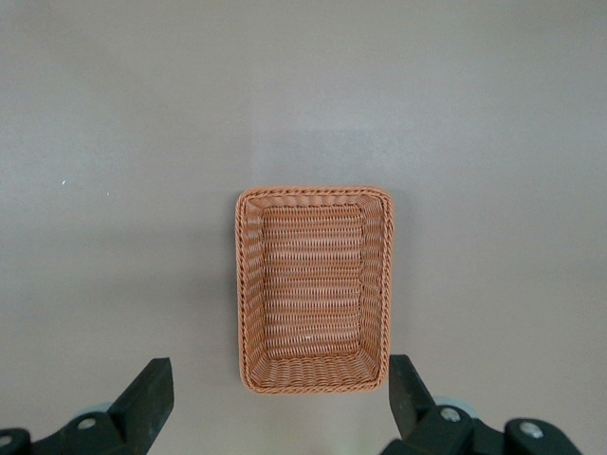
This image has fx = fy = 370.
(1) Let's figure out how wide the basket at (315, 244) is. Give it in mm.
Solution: about 241 millimetres
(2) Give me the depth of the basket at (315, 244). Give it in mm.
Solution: about 627 millimetres
